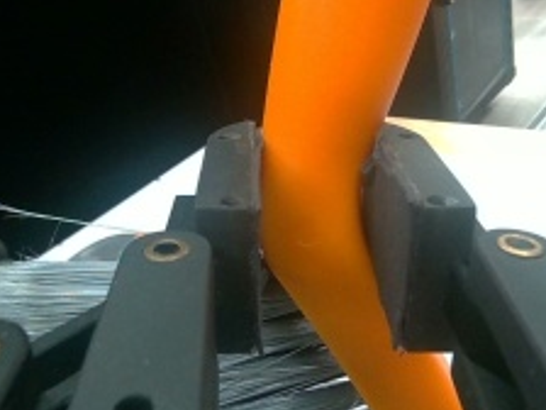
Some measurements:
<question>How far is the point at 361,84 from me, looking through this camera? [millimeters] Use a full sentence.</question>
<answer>The point at 361,84 sits 89 millimeters from the camera.</answer>
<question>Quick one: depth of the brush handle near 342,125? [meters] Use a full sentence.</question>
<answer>In this image, the depth of the brush handle near 342,125 is roughly 0.093 meters.</answer>
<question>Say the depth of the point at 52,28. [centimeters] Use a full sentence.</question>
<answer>The camera sees the point at 52,28 at a depth of 110.7 centimeters.</answer>
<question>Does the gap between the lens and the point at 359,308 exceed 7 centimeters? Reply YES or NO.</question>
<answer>YES</answer>
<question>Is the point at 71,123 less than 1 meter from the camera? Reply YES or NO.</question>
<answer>NO</answer>
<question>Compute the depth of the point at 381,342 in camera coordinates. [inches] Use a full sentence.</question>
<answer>The range from the camera to the point at 381,342 is 4.3 inches.</answer>
